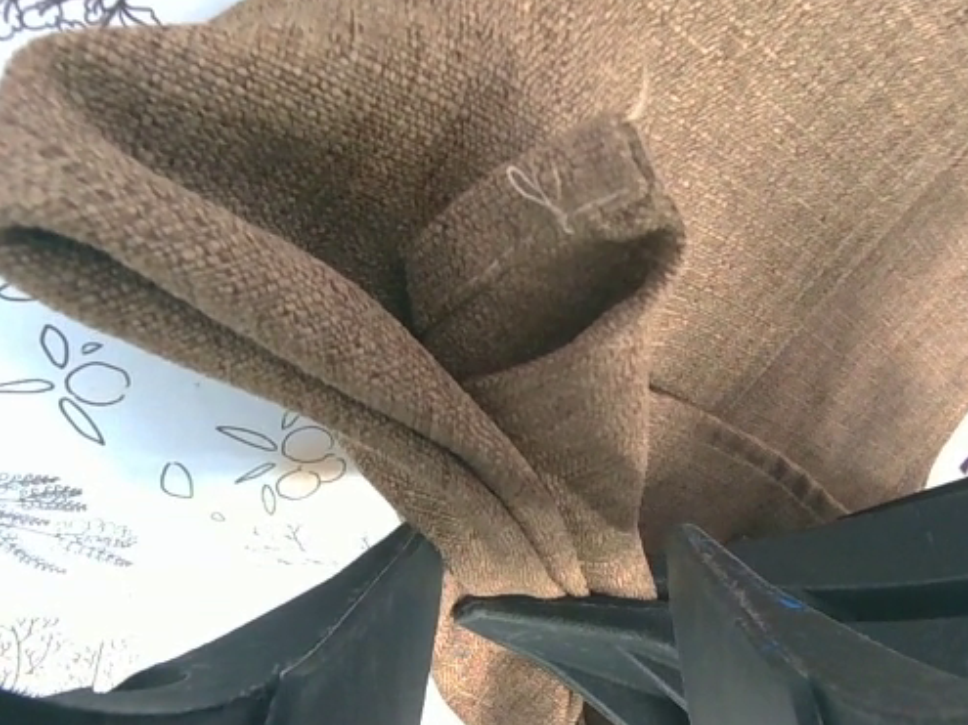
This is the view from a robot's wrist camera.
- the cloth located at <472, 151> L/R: Left
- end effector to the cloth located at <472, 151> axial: 18 mm
